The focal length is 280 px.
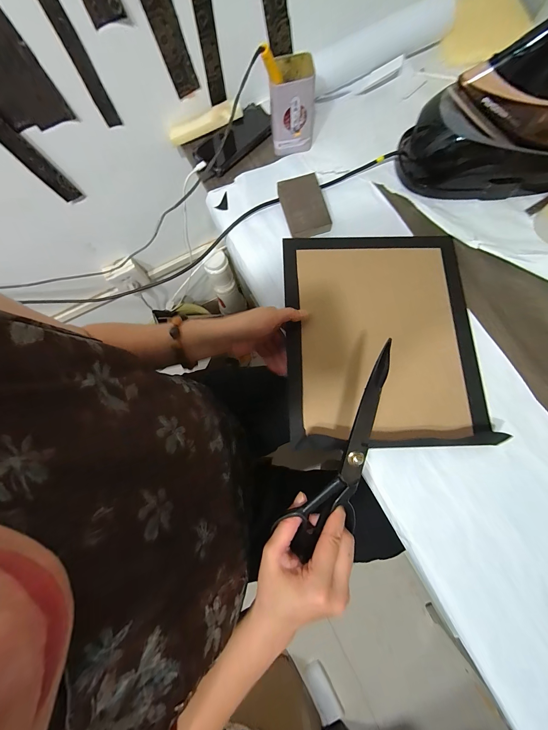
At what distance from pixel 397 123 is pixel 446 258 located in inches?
12.48

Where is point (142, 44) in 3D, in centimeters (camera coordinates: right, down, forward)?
(-20.9, -50.7, 43.8)

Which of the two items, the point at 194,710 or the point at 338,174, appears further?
the point at 338,174

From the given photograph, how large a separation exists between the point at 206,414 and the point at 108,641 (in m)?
0.175

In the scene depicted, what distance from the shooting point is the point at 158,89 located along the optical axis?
0.491 meters

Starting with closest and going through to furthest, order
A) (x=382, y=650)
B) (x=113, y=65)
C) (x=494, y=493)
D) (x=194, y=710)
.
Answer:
(x=194, y=710) < (x=494, y=493) < (x=113, y=65) < (x=382, y=650)

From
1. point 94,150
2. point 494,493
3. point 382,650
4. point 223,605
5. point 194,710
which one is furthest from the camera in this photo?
point 382,650

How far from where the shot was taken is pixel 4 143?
0.465 meters

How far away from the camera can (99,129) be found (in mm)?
505

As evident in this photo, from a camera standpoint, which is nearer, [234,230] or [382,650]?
[234,230]

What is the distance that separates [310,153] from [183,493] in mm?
618

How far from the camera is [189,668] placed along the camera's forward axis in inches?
7.96

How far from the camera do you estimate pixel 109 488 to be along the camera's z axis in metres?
0.188

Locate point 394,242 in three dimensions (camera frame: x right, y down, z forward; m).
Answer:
(0.200, -0.202, 0.457)

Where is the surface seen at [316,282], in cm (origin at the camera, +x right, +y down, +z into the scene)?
(6.7, -13.1, 43.6)

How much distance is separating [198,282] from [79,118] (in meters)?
0.541

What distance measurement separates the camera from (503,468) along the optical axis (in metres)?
0.382

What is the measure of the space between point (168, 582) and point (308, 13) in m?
1.064

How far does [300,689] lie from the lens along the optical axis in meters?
0.892

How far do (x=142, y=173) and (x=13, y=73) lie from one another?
0.214m

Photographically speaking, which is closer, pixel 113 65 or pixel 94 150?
pixel 113 65

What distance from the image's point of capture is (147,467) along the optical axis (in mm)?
219

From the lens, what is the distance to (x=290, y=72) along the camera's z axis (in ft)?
1.497
